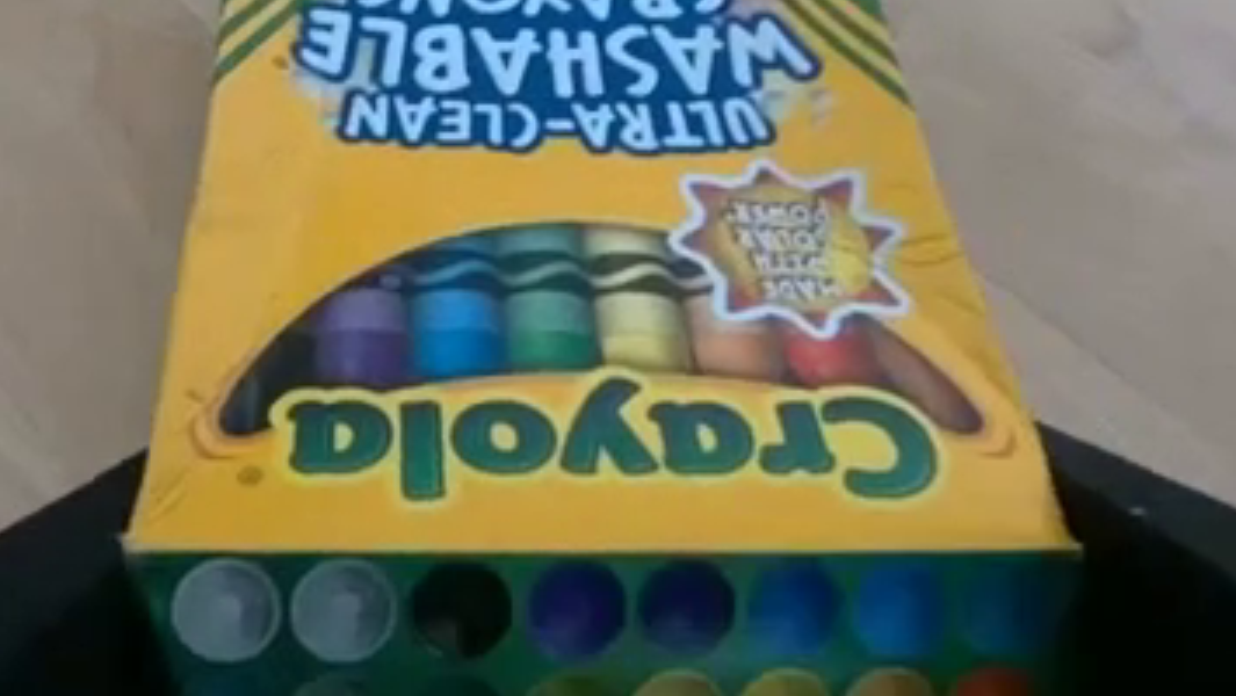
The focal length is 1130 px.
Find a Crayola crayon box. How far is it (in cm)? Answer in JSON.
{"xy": [597, 541], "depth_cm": 7.1}
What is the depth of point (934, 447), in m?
0.076
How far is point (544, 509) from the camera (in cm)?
7.2
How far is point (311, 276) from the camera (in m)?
0.086
